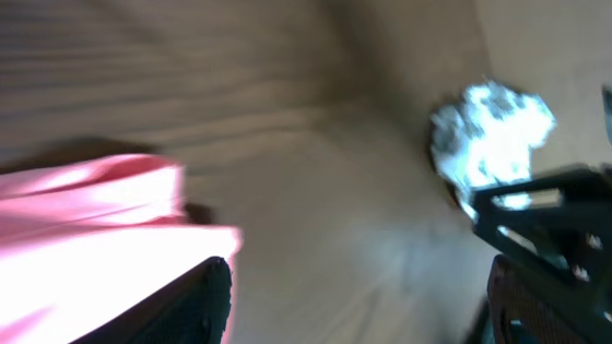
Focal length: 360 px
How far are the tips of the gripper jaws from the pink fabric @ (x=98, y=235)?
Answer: Something like 14.4 centimeters.
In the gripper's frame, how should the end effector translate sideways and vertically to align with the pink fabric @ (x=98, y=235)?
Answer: Shift 12.3 centimeters to the left and 4.1 centimeters down.
